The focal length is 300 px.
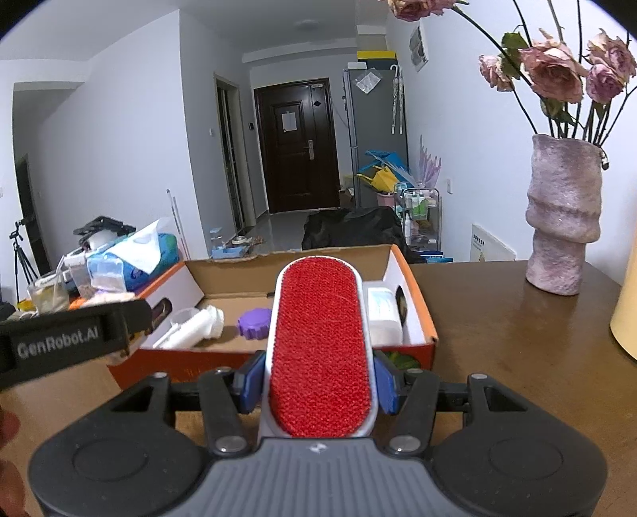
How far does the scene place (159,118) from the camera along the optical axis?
213.6 cm

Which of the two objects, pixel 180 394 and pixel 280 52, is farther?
pixel 280 52

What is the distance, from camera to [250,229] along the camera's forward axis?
153.48 inches

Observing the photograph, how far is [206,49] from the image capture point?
230.4cm

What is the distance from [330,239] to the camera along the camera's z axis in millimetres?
1465

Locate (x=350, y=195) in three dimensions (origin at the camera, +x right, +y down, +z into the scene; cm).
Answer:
(42.2, -124.7, 386.6)

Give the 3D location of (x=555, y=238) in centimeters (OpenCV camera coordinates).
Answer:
(35.5, -7.3, 33.7)

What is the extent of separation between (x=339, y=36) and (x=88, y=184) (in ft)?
12.576

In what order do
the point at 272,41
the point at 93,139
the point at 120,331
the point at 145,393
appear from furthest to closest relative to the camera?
the point at 272,41 > the point at 93,139 > the point at 120,331 > the point at 145,393

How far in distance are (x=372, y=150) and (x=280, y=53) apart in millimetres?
2534

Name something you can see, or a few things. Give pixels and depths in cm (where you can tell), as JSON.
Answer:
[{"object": "clear container", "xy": [382, 314]}, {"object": "purple lid", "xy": [255, 318], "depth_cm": 36.4}, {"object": "cream flask", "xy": [625, 314]}, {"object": "white roller", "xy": [191, 328], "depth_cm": 33.2}]

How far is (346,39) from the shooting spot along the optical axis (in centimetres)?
321.7

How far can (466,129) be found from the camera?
1.203m

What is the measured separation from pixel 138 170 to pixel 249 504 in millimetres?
3133

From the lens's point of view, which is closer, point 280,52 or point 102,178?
point 102,178

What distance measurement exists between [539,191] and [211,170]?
3.072 m

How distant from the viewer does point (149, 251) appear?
401 mm

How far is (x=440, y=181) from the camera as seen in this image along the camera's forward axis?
5.678 ft
